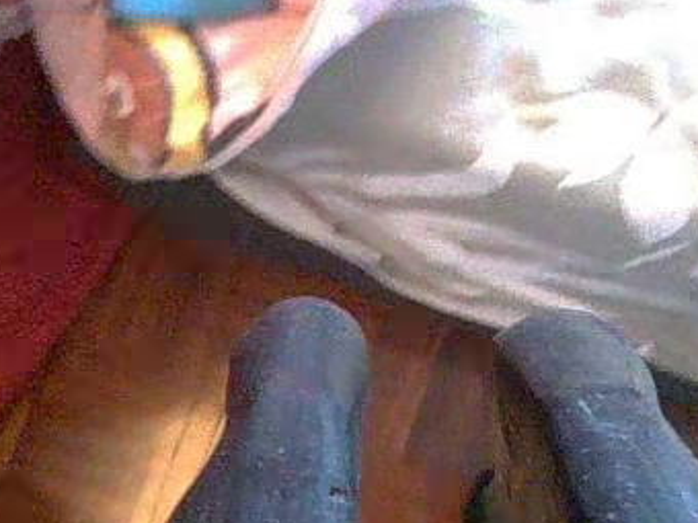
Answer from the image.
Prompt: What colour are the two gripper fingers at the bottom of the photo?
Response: Dark bluish grey

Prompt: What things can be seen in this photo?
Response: There are two gripper fingers, a pale patterned fabric, a piece with a colourful print, a red area at the left and a wooden surface.

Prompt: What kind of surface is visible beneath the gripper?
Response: It is a brown wooden surface.

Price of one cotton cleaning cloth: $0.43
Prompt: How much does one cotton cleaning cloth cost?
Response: One cotton cleaning cloth costs $0.43.

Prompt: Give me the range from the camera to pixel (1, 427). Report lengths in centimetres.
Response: 73.5

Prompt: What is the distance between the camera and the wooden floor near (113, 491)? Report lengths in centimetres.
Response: 72.4

